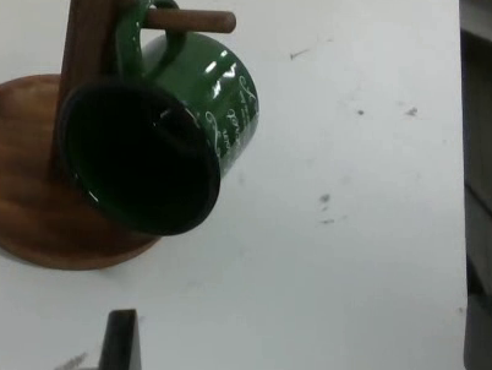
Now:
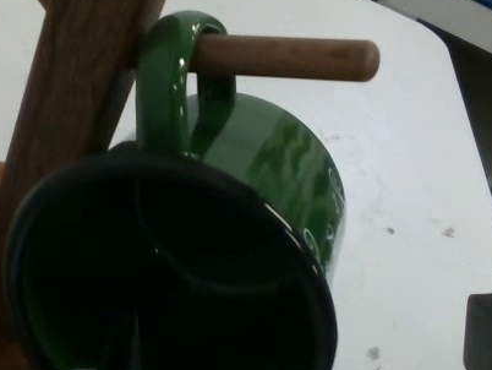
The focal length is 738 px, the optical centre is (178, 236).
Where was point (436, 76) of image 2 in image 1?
out of view
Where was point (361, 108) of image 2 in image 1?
[358, 14]
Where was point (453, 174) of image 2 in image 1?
[430, 65]
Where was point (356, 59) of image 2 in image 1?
[221, 22]
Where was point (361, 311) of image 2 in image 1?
[322, 170]
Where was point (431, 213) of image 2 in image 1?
[400, 98]
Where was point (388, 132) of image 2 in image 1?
[378, 33]
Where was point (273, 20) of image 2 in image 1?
out of view
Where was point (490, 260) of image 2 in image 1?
[443, 132]
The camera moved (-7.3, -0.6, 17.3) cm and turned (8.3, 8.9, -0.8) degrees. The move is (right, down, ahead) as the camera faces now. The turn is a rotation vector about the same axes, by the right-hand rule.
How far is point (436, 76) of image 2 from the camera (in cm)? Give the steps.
Match in image 1: out of view, so can't triangulate
Depth by eye ≈ 60.4 cm
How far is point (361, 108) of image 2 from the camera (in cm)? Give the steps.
Match in image 1: (358, 14)
Lens distortion: small
Corrected for the turn = (358, 14) rotated by (-8.3, -8.9, 0.8) degrees = (238, 132)
Disparity in x = 238 - 361 = -123 px
Pixels from centre = 238 - 178 = 60 px
Depth = (focal length * move right - pixels from centre * move ahead) / disparity = (738 * (-7.3) - 60 * 17.3) / (-123) = (-5387.4 - 1038) / (-123) = -6425.4 / (-123) = 52.2 cm
